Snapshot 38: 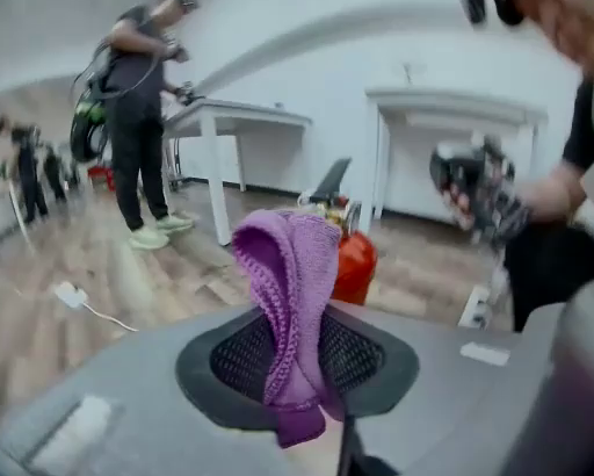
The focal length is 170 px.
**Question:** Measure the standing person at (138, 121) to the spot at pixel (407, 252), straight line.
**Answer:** 1549 millimeters

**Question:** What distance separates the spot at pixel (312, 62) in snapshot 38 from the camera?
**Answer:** 953 millimeters

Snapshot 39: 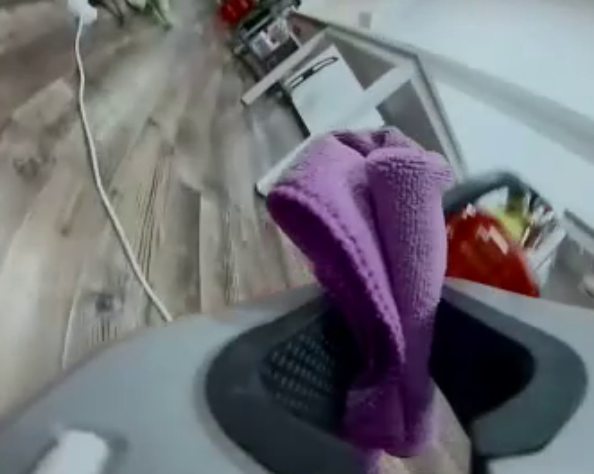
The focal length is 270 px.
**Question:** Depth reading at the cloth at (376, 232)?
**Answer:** 85 millimeters

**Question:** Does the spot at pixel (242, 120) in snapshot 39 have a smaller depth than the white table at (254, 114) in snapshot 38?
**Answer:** No

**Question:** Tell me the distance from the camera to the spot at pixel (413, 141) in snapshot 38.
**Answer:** 917 millimeters

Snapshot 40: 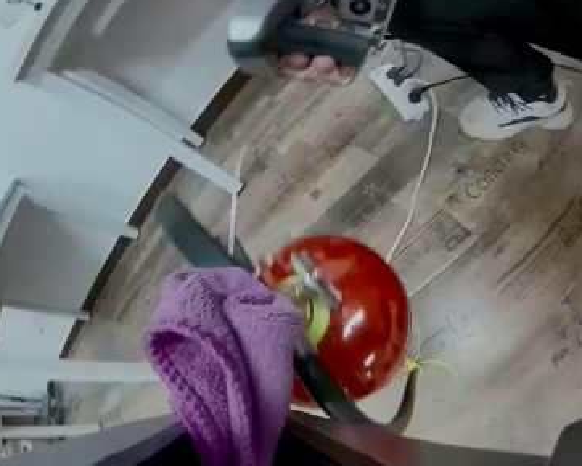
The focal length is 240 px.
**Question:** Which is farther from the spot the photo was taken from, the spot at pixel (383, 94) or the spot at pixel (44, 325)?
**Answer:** The spot at pixel (44, 325)

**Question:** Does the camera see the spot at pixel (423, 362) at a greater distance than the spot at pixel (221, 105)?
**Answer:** No

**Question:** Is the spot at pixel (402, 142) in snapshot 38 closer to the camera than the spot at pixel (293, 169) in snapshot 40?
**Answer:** No

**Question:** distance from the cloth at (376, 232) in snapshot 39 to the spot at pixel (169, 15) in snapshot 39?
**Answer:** 1555 millimeters

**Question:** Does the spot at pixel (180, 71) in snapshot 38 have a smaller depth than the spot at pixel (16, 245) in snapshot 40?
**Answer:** No

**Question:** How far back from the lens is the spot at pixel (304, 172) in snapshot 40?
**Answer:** 725 millimeters

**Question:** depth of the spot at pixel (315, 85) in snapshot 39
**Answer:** 2986 millimeters

